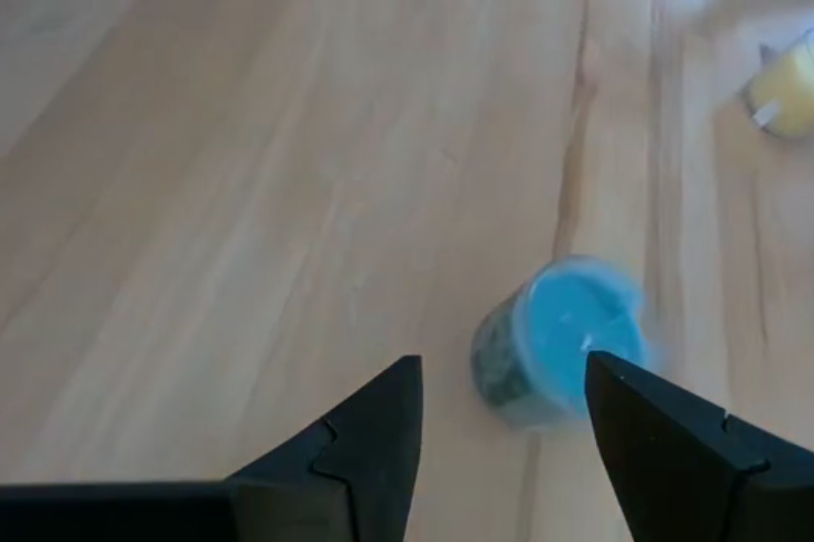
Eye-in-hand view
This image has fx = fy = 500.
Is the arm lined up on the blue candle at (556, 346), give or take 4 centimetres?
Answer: yes
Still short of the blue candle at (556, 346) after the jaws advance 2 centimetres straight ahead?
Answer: yes
